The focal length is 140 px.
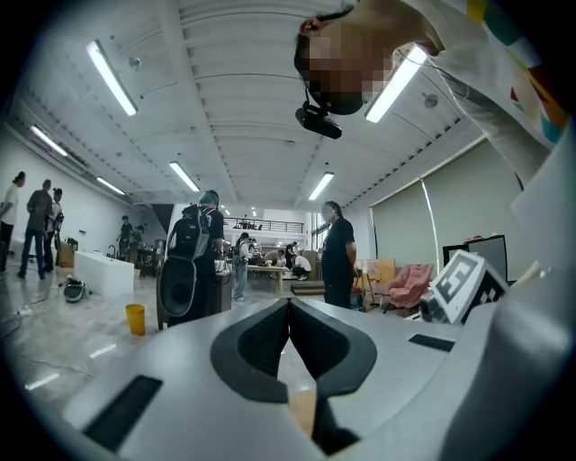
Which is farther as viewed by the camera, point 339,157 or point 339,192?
point 339,192

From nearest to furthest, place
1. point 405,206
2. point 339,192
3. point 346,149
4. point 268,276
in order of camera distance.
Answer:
point 346,149 → point 405,206 → point 339,192 → point 268,276

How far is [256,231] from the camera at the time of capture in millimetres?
4922

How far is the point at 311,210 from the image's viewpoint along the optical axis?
14.521 ft

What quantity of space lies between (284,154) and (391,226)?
304.7cm

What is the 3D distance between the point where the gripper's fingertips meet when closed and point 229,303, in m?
1.711

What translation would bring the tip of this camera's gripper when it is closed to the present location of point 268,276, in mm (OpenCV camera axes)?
(-611, 1427, 4254)

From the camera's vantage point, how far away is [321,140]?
201.5cm

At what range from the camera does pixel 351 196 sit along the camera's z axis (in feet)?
12.848

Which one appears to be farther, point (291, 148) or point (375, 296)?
point (375, 296)

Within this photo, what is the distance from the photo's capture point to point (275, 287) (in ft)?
13.083

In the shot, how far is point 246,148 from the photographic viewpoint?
7.324 ft

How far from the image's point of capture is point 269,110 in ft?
4.946

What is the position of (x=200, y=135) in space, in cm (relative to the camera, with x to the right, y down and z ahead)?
(-140.2, -157.0, 171.2)

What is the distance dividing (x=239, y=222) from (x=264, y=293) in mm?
2724

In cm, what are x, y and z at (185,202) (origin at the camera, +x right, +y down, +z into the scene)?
(-336.2, -100.4, 388.3)

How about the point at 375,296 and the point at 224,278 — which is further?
the point at 375,296

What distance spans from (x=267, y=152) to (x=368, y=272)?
310.4 centimetres

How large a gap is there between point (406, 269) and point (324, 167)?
8.746 ft

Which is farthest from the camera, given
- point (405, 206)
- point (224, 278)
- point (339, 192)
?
point (339, 192)

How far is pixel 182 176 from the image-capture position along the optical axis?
2.431 m

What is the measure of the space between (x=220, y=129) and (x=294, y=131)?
1206mm

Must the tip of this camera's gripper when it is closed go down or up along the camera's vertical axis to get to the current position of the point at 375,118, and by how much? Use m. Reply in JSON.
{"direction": "up", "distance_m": 1.387}

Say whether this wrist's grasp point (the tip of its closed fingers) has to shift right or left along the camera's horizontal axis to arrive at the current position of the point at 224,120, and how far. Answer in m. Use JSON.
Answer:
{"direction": "left", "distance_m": 0.947}

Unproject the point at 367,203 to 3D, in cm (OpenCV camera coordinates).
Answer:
(232.4, -84.2, 354.7)

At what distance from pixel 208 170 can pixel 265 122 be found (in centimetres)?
188.9

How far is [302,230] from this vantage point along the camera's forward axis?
5150 millimetres
